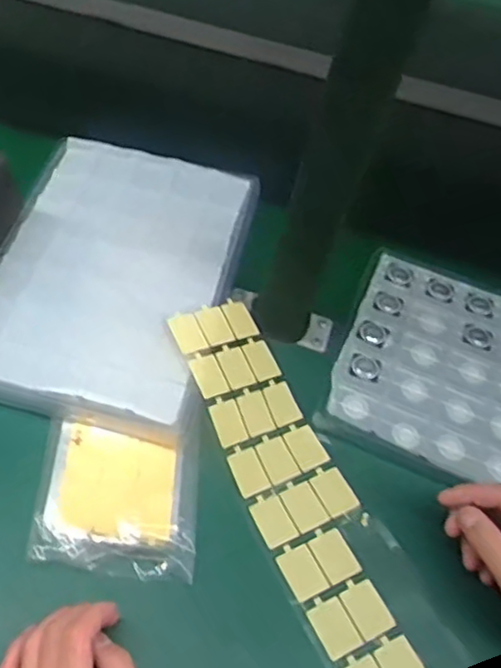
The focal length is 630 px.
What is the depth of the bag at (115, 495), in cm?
48.3
